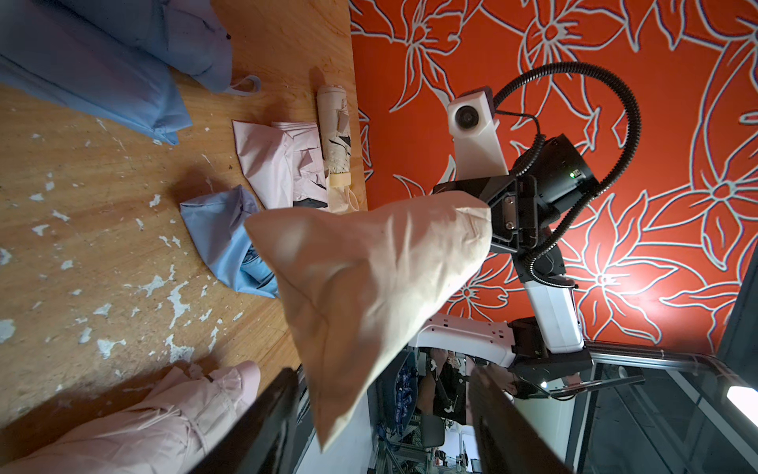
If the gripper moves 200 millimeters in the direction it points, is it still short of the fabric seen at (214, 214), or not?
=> Nope.
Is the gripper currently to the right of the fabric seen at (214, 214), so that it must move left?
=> Yep.
